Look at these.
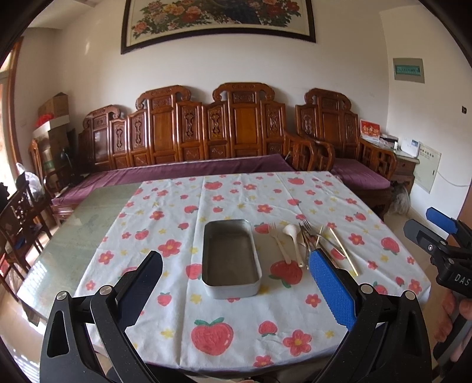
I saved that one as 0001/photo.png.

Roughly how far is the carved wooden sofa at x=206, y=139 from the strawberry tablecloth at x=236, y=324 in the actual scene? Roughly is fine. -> The direct distance between the carved wooden sofa at x=206, y=139 and the strawberry tablecloth at x=236, y=324 works out to 1.40 m.
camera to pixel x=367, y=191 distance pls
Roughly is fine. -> Pixel x=367, y=191 appears at a camera distance of 1.03 m.
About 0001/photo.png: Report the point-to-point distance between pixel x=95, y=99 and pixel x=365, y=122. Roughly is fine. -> Pixel x=95, y=99 and pixel x=365, y=122 are 2.80 m apart.
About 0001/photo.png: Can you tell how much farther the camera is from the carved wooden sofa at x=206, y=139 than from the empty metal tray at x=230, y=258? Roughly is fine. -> The depth offset of the carved wooden sofa at x=206, y=139 relative to the empty metal tray at x=230, y=258 is 1.00 m.
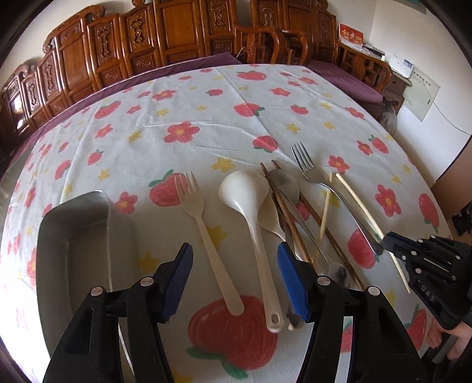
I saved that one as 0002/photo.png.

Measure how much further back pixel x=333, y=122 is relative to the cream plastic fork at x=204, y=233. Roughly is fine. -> Along the optical axis, pixel x=333, y=122 is offset behind the cream plastic fork at x=204, y=233 by 0.11 m.
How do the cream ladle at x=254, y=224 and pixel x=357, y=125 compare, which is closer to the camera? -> Depth-wise, of the cream ladle at x=254, y=224 and pixel x=357, y=125, the nearer is the cream ladle at x=254, y=224.
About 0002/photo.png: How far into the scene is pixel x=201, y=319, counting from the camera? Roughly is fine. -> The distance from the camera to pixel x=201, y=319 is 0.13 m.
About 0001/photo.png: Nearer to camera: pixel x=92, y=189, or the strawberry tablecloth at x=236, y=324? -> Of the two, pixel x=92, y=189 and the strawberry tablecloth at x=236, y=324, the one nearest the camera is the strawberry tablecloth at x=236, y=324.
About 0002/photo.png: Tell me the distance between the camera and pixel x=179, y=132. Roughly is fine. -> Pixel x=179, y=132 appears at a camera distance of 0.26 m.
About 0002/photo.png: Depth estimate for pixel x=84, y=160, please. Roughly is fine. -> Measured from the camera, pixel x=84, y=160 is 0.24 m away.
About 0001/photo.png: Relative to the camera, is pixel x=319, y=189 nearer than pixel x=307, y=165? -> yes
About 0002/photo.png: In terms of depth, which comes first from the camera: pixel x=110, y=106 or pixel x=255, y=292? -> Depth-wise, of pixel x=110, y=106 and pixel x=255, y=292, the nearer is pixel x=255, y=292.
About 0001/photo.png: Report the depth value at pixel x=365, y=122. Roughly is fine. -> Pixel x=365, y=122 lies at roughly 1.40 m from the camera.
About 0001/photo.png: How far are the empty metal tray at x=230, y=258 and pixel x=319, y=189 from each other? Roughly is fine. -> From the empty metal tray at x=230, y=258 to pixel x=319, y=189 it is 0.53 m.
